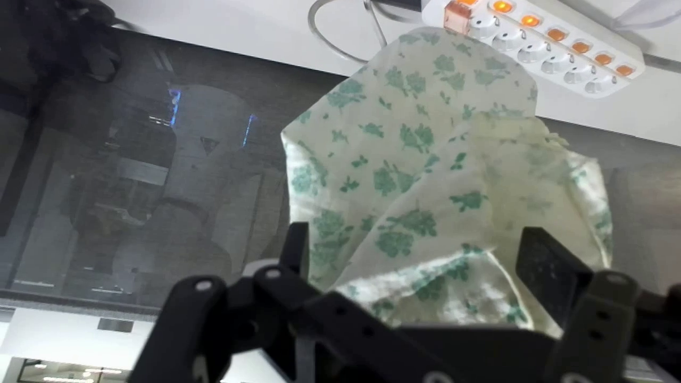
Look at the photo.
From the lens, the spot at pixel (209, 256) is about 59.8 centimetres away.
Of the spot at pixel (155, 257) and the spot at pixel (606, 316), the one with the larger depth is the spot at pixel (155, 257).
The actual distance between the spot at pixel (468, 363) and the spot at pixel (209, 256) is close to 56.7 centimetres.
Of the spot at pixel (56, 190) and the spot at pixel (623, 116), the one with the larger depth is the spot at pixel (623, 116).
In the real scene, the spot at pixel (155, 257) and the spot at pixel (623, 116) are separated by 79.5 centimetres, point to point.
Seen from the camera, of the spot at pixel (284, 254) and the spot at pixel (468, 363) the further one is the spot at pixel (284, 254).
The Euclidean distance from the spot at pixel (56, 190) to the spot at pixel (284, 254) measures 58.7 centimetres.
